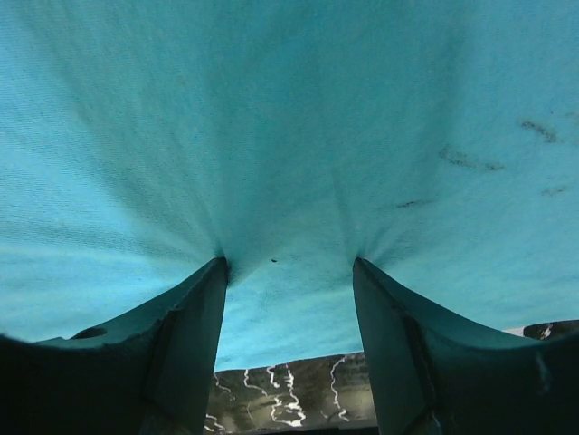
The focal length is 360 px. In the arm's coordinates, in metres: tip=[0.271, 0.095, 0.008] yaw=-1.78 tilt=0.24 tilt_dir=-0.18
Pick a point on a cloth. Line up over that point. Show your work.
Cloth: at (310, 136)
Going straight down, the gripper lands at: (288, 267)
Error right in the image ≈ 0.008 m
Error up in the image ≈ 0.060 m
Image right, in the arm's axes = (cos(yaw), sin(yaw)) = (cos(-1.78), sin(-1.78)) = (-0.208, -0.978)
Image up, in the arm's axes = (-sin(yaw), cos(yaw)) = (0.978, -0.208)
Move = error right * image right + error up * image up = 0.008 * (-0.208, -0.978) + 0.060 * (0.978, -0.208) = (0.057, -0.020) m
Goal = tip + move = (0.271, 0.095) + (0.057, -0.020) = (0.328, 0.075) m
Distance to move = sqrt(0.057^2 + (-0.020)^2) = 0.060 m
Lined up before moving (within 0.02 m)? 0.060 >= 0.02, so no
